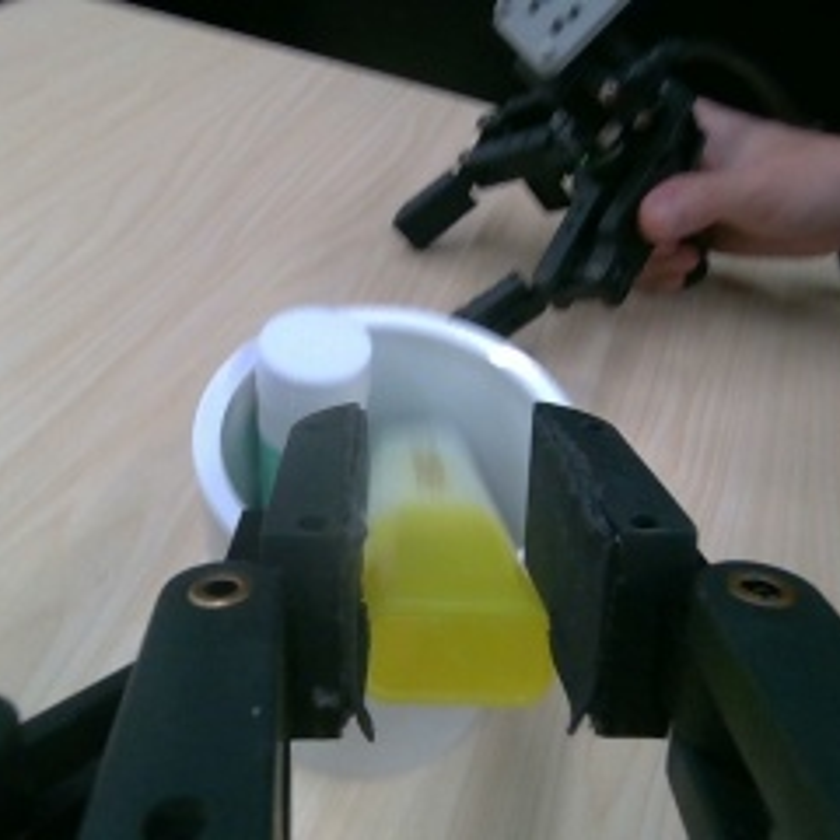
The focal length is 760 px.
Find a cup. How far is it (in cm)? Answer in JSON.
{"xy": [449, 376], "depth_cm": 19.7}
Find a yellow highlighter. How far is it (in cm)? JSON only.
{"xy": [460, 628], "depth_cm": 8.8}
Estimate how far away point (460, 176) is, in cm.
35.6
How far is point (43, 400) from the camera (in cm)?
28.8
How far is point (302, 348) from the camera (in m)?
0.167
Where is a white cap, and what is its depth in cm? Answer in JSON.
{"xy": [316, 348], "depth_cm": 16.7}
